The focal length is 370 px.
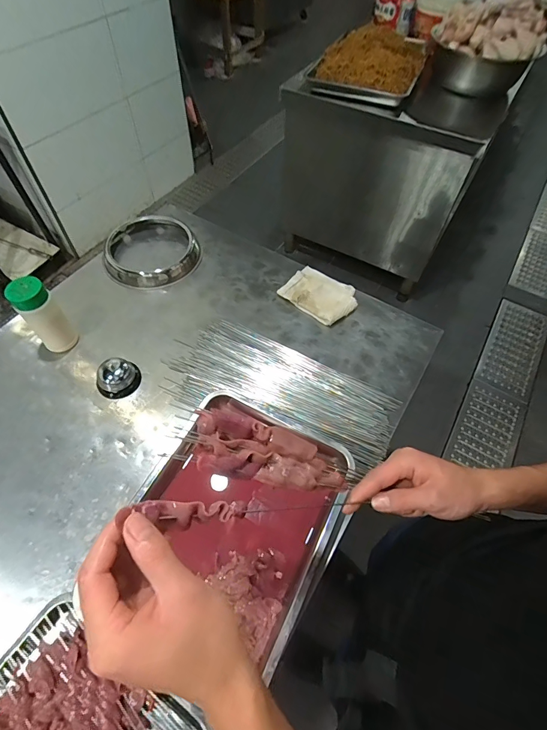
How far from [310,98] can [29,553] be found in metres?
1.69

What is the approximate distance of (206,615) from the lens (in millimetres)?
231

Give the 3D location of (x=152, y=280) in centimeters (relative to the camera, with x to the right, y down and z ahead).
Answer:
(-28.5, -20.0, 88.2)

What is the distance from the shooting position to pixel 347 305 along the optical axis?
2.758 feet

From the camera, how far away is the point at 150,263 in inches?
37.32

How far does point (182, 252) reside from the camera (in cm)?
96.4

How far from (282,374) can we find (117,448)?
329mm

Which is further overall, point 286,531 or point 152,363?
point 152,363

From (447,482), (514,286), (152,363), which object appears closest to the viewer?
(447,482)

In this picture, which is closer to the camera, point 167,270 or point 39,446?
point 39,446

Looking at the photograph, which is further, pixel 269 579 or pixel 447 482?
pixel 269 579

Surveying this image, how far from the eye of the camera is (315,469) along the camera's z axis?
371mm

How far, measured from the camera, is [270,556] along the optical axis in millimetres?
569

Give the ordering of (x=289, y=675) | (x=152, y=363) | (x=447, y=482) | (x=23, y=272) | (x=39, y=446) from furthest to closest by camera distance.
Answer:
(x=23, y=272) → (x=289, y=675) → (x=152, y=363) → (x=39, y=446) → (x=447, y=482)

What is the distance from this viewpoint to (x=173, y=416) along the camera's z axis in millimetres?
699

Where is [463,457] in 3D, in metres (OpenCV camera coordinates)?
(0.757, 0.369, 1.493)

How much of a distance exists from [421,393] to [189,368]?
4.070 feet

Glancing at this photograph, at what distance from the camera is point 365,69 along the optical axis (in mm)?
1377

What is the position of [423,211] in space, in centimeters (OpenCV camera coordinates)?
(60.0, -61.4, 149.5)

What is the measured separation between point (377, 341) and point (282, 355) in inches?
8.29

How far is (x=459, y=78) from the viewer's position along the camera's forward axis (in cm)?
146.4

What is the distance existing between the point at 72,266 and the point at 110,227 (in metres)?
0.29

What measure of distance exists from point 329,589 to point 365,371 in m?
0.79
